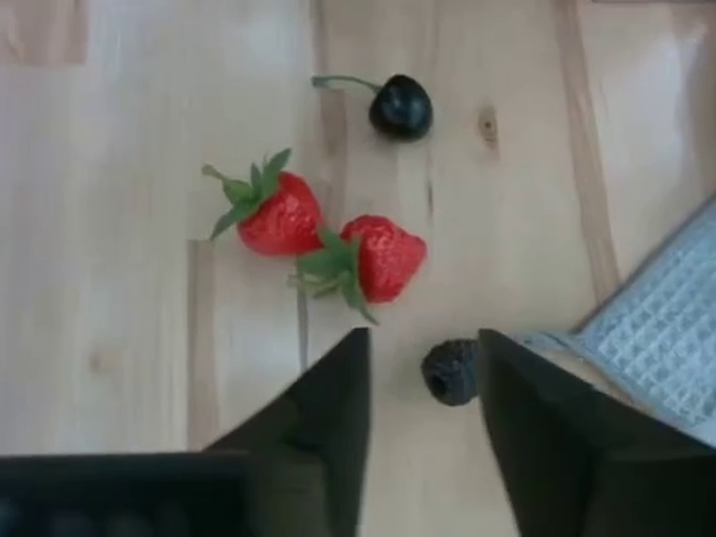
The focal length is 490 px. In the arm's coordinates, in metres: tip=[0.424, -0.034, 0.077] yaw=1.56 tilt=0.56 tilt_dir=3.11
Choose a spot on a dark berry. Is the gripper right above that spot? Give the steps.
Dark berry: at (451, 370)
Where the gripper would land: (413, 357)
Offset right in the picture ≈ 0.013 m
Offset up in the picture ≈ -0.005 m
Picture right, in the arm's axes = (cos(yaw), sin(yaw)) = (cos(1.56), sin(1.56)) = (0.011, 1.000)
Picture up, in the arm's axes = (-sin(yaw), cos(yaw)) = (-1.000, 0.011)
Move = offset right * picture right + offset up * picture up = 0.013 * (0.011, 1.000) + (-0.005) * (-1.000, 0.011) = (0.005, 0.013) m
Goal = tip + move = (0.424, -0.034) + (0.005, 0.013) = (0.429, -0.021) m
Distance to move = sqrt(0.005^2 + 0.013^2) = 0.014 m
Lined up (within 0.02 m)? 0.014 < 0.02, so yes
